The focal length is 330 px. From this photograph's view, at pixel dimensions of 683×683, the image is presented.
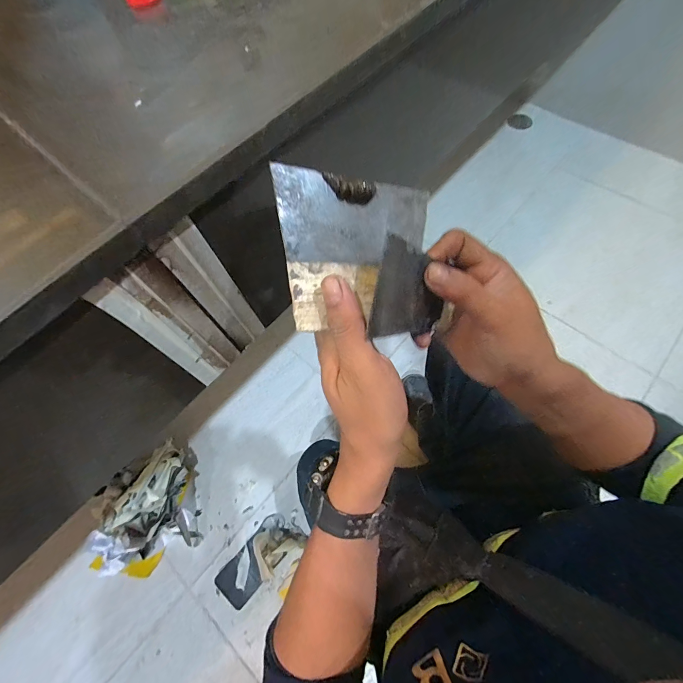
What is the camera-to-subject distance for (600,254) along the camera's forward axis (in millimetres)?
1088

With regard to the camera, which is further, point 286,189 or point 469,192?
point 469,192

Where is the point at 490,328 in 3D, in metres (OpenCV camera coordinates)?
(0.103, -0.009, 0.227)

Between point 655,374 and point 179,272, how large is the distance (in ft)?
3.936

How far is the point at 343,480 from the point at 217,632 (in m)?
0.838

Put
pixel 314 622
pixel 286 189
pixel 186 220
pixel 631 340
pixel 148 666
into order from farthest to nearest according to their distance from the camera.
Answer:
1. pixel 631 340
2. pixel 148 666
3. pixel 314 622
4. pixel 186 220
5. pixel 286 189

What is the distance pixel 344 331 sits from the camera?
0.192 metres

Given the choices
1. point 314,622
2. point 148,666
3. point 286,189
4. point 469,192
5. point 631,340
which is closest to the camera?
point 286,189

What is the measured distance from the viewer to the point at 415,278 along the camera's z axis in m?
0.219

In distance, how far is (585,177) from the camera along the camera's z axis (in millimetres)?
1234

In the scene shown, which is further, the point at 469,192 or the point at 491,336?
the point at 469,192

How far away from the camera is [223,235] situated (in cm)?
25.3

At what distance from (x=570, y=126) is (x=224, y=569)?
185.0cm

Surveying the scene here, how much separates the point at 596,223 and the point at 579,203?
10.6cm

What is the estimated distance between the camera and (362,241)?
0.721 feet

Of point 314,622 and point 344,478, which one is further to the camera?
point 314,622

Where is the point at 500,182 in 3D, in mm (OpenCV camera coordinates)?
(679, -679, 1404)

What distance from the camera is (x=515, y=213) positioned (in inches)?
50.27

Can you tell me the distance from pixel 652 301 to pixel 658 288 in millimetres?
44

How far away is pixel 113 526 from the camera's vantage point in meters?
0.770

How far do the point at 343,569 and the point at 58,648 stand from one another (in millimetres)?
1016

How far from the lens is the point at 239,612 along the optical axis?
76.9 cm

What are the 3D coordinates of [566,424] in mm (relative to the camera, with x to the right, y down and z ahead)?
(199, 74, 292)
